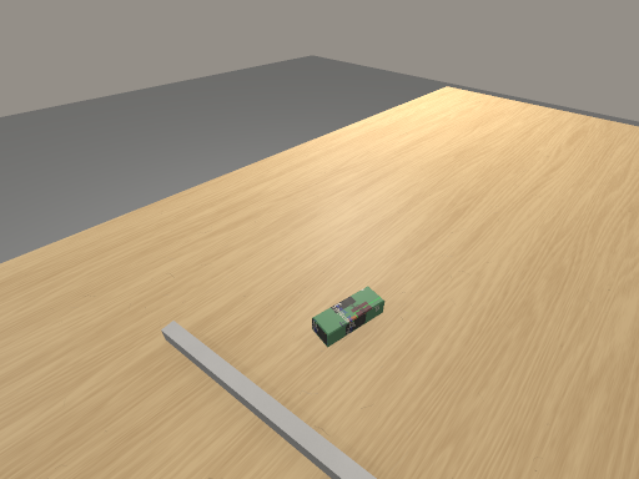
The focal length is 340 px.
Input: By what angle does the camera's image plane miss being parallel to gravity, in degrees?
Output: 39°
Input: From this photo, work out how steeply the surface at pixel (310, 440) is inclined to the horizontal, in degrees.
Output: 1°
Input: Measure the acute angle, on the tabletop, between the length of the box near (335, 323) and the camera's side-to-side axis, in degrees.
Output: 36°
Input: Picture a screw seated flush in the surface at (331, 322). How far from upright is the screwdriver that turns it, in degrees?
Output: 1°
